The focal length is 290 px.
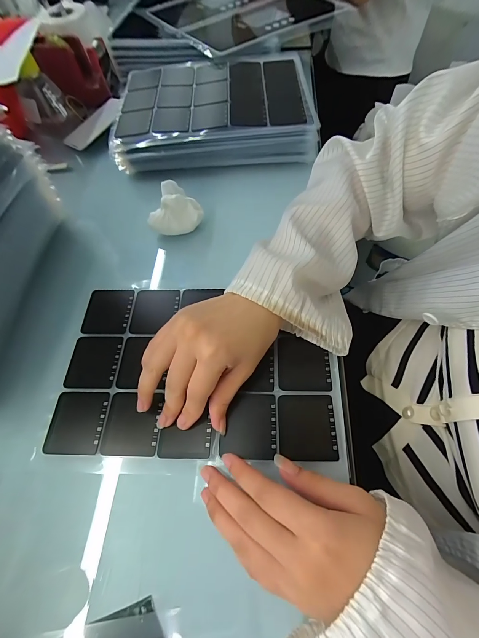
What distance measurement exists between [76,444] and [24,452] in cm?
17.7

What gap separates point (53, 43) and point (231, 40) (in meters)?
0.33

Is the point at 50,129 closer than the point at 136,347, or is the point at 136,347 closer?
the point at 136,347

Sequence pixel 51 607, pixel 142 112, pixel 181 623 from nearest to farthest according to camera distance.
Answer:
pixel 181 623 < pixel 51 607 < pixel 142 112

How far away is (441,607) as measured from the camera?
0.15 meters

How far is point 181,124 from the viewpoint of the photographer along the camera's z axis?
44.9 centimetres

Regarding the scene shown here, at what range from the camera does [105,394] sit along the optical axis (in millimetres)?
280

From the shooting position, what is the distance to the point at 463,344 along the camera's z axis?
0.26 meters

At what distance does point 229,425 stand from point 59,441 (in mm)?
155

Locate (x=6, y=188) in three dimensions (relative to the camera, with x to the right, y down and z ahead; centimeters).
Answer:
(-23.2, -13.0, 29.9)

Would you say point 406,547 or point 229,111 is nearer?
point 406,547

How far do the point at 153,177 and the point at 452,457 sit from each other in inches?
20.26

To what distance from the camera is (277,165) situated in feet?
1.37

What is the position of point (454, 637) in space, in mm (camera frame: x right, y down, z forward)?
(111, 164, 139)

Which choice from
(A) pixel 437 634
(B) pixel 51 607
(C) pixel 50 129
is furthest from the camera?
(C) pixel 50 129

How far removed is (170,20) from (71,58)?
35.4cm

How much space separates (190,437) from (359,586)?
15.0 cm

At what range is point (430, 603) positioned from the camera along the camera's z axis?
14.6cm

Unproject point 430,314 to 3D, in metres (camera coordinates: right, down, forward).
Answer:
(0.194, -0.004, 0.287)

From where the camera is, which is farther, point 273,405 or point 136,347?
point 136,347

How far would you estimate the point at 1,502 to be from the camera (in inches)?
13.36

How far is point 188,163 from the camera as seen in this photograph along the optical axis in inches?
16.39

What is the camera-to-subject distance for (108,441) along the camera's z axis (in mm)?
259
